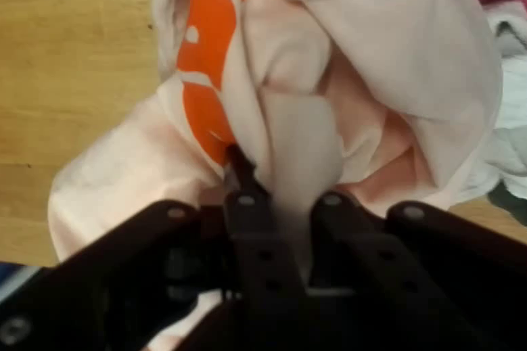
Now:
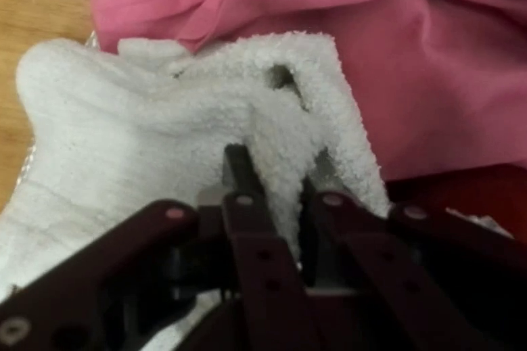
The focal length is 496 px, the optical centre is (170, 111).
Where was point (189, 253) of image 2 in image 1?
on the gripper
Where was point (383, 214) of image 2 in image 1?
on the gripper
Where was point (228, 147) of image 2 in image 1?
moved
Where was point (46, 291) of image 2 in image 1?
on the gripper
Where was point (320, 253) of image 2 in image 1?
on the gripper
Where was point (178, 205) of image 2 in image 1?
on the gripper
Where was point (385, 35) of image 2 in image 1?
out of view
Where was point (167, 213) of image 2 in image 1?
on the gripper
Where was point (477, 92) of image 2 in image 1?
out of view
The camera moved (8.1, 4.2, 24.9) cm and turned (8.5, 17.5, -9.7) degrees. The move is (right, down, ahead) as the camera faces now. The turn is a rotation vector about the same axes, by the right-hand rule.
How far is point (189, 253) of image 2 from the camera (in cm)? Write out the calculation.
Same point in image 1: it moves with the camera, so can't triangulate
Estimated depth ≈ 11.9 cm
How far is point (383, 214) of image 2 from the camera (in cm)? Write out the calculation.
Same point in image 1: it moves with the camera, so can't triangulate
Estimated depth ≈ 14.3 cm
